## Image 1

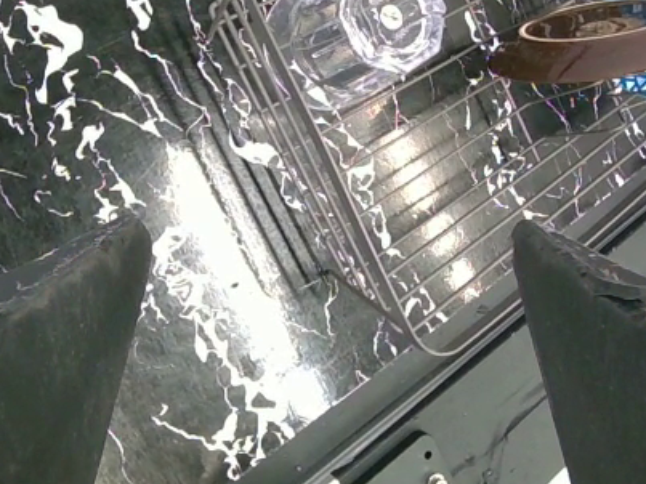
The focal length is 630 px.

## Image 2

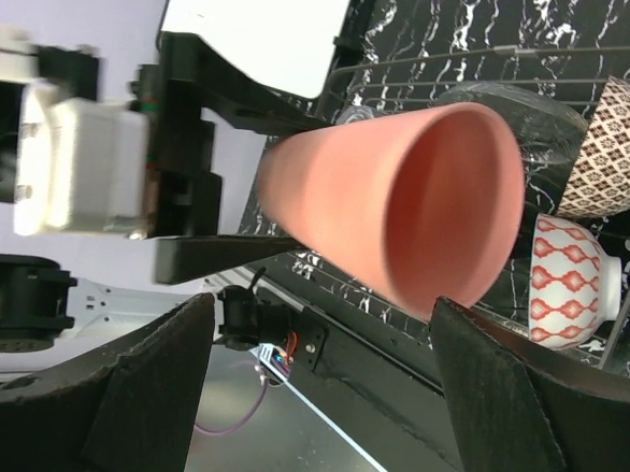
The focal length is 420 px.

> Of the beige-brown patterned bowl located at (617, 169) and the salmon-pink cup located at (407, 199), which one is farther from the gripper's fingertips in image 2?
the beige-brown patterned bowl
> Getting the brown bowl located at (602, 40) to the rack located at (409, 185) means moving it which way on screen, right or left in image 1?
left
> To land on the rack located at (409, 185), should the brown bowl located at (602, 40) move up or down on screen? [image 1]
down
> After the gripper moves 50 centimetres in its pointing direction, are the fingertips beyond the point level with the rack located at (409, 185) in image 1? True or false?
true
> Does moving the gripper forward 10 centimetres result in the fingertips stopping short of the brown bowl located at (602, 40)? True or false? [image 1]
true
